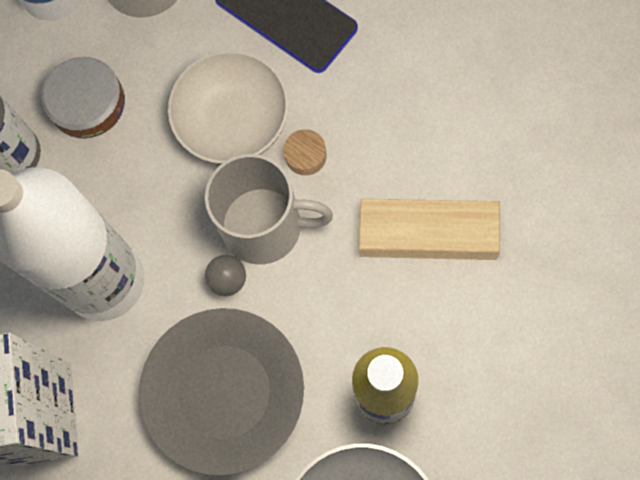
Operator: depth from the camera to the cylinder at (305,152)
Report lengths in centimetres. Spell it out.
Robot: one hundred nine centimetres
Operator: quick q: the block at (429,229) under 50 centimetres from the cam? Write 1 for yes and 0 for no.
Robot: 0
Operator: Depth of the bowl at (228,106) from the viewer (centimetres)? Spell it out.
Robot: one hundred twelve centimetres
